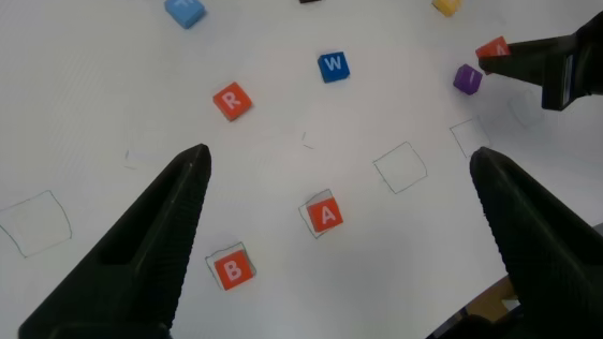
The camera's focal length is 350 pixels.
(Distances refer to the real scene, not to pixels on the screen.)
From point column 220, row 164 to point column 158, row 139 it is 0.067 m.
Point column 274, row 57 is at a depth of 0.405 m.
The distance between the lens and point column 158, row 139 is 0.359 m.
